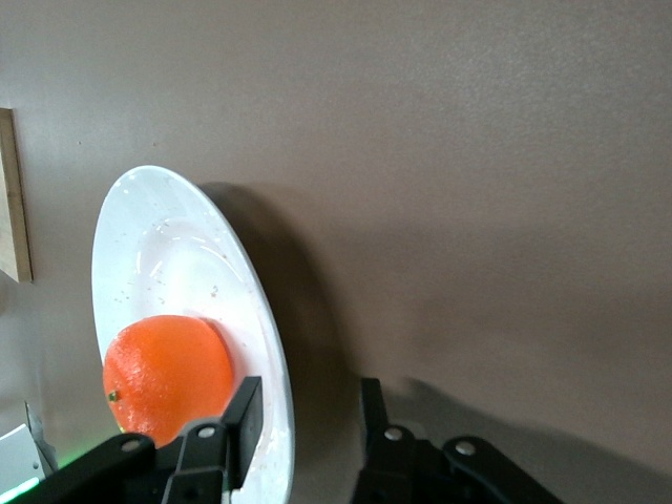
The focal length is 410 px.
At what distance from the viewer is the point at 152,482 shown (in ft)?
0.34

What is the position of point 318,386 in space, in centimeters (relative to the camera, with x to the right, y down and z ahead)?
(-1.0, 6.7, 20.5)

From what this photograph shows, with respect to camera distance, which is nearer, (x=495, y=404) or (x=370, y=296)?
(x=495, y=404)

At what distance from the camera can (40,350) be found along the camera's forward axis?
58.8cm

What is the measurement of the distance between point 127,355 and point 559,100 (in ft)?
0.73

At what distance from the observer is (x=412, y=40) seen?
0.489 ft

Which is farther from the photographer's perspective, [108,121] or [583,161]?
[108,121]

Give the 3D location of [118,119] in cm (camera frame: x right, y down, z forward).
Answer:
(-17.5, -10.7, 32.0)

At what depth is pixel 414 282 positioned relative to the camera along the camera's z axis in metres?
0.16

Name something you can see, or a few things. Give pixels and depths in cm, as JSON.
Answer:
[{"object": "plate", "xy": [177, 252], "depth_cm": 25.7}]

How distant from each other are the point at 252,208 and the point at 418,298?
108 millimetres

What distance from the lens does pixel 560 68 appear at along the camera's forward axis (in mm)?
119

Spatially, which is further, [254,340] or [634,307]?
[254,340]

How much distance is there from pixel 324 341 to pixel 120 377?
0.11 metres

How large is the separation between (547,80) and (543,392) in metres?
0.10

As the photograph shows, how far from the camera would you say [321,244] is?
0.629 feet

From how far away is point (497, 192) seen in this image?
5.35 inches

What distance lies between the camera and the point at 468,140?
14.0cm
